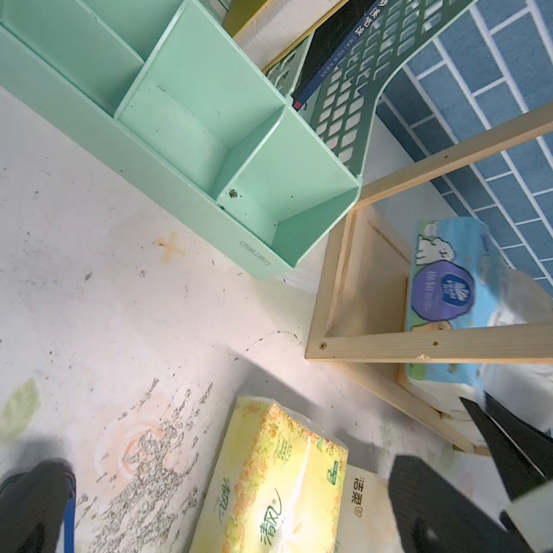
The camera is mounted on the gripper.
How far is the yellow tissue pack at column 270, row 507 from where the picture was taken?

21.9 cm

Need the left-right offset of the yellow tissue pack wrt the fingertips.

Right 2.8 cm

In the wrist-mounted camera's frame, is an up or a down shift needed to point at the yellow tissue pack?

Down

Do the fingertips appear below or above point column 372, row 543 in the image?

Above

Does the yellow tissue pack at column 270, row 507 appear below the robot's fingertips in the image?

Yes

